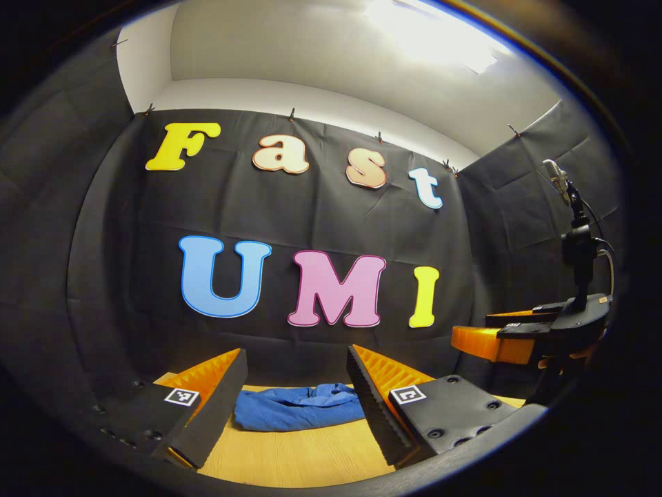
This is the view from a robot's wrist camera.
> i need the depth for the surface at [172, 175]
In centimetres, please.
68.6
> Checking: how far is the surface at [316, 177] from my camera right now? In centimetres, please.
89.2
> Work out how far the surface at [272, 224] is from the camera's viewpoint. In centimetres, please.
79.0
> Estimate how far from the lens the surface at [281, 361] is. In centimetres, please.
70.4
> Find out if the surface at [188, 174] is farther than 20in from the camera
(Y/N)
Y
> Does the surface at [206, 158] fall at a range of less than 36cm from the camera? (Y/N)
N
